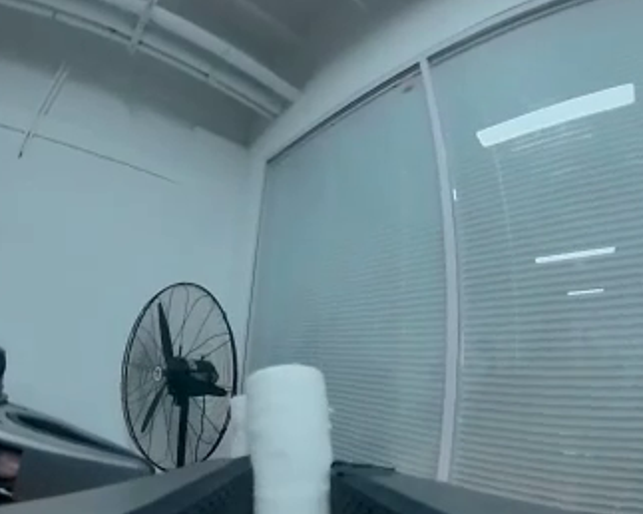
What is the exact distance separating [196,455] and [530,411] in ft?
3.881

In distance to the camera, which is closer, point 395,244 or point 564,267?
point 564,267

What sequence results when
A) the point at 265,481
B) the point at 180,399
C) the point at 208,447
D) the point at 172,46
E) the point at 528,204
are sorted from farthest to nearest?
the point at 172,46
the point at 180,399
the point at 208,447
the point at 528,204
the point at 265,481

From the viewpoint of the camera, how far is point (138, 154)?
167.1cm

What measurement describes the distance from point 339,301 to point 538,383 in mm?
763

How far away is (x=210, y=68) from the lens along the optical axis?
1.742 meters

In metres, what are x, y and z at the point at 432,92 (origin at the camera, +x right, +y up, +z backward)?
(0.464, 0.687, -1.188)

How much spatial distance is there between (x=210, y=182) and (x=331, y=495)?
2.104 meters

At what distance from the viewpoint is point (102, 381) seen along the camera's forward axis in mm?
1225

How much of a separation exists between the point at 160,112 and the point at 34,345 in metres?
1.655

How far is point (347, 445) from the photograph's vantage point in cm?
95.5

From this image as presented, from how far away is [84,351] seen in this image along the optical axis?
1.208 meters

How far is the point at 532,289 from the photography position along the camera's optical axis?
73.7 centimetres

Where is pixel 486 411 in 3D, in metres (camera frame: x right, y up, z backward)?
(0.462, -0.399, -0.703)

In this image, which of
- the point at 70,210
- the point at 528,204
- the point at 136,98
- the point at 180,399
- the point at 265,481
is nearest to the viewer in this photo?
the point at 265,481

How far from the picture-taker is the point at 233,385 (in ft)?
3.056

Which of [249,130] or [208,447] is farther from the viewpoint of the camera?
[249,130]

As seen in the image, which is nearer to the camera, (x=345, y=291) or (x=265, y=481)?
(x=265, y=481)

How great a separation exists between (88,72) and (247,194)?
1395 millimetres

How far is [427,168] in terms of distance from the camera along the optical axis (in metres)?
1.117

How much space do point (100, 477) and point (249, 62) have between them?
2174 millimetres

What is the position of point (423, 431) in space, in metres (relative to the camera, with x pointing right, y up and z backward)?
(0.324, -0.517, -0.802)

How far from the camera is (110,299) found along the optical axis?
136.4cm
